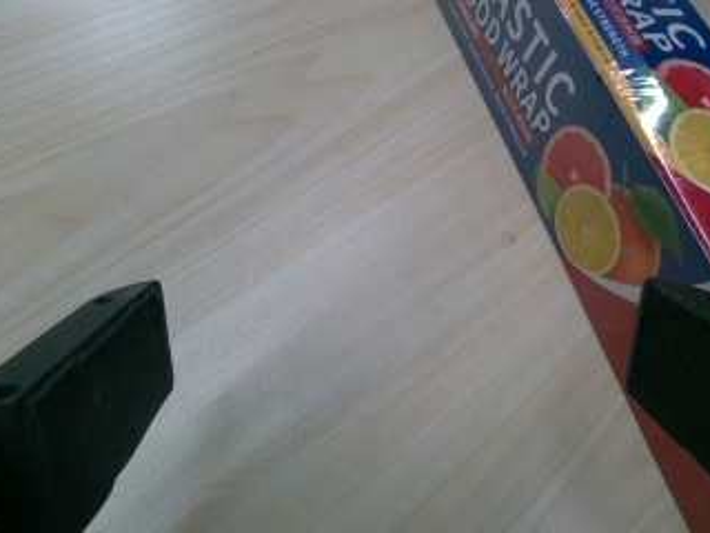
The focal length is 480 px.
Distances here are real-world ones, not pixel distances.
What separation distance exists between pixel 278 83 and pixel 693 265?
0.15 meters

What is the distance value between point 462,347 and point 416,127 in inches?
3.44

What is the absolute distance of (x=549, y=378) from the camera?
0.513ft

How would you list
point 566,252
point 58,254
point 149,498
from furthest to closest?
point 566,252 > point 58,254 > point 149,498

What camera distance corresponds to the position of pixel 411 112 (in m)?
0.19

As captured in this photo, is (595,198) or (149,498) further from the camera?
(595,198)

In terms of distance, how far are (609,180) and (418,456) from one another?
0.337ft

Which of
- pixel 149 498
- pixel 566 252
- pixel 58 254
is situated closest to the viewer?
pixel 149 498

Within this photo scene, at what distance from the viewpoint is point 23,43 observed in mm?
178

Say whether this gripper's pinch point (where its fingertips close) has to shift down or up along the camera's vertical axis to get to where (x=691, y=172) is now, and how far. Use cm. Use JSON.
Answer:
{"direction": "up", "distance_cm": 3.3}

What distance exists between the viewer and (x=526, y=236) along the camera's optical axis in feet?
0.58

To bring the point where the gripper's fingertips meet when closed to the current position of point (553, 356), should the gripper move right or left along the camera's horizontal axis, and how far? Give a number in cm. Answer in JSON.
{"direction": "right", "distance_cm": 5.7}

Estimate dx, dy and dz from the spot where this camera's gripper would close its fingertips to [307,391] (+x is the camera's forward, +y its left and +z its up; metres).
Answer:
(0.031, 0.023, -0.030)

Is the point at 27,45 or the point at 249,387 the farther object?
the point at 27,45

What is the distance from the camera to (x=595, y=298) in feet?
0.53

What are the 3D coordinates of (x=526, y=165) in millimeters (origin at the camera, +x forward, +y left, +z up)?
(183, -65, 38)

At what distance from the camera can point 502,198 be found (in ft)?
0.59

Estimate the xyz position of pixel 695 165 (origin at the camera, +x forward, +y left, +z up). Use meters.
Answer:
(0.132, -0.093, 0.028)

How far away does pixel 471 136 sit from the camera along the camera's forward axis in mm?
191

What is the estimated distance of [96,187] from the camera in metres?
0.16

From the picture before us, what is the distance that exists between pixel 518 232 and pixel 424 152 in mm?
46

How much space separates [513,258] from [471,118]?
0.06 meters

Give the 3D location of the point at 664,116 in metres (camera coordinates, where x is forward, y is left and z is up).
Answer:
(0.138, -0.089, 0.043)

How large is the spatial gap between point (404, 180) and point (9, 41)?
0.514 ft

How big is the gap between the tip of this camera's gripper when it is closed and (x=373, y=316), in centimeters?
4.4

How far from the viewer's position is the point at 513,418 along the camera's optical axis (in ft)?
0.49

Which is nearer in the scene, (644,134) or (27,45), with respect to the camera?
(644,134)
